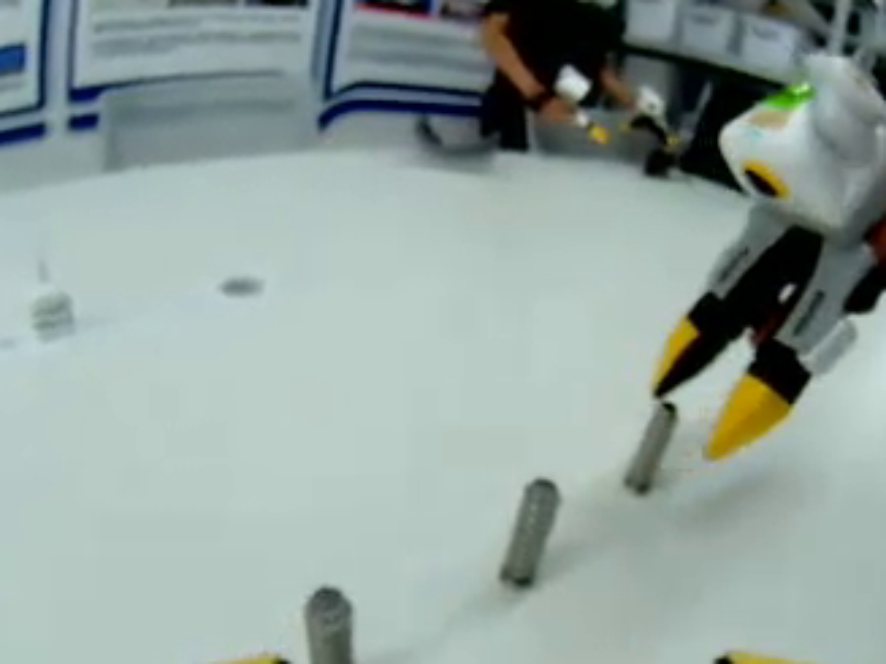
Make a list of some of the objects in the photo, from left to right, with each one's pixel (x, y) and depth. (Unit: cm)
1. gray mesh chair: [180, 120]; 81.5 cm
2. metal cylinder: [537, 510]; 22.6 cm
3. metal cylinder: [646, 462]; 31.1 cm
4. white storage bin: [705, 31]; 214.1 cm
5. white storage bin: [773, 47]; 192.8 cm

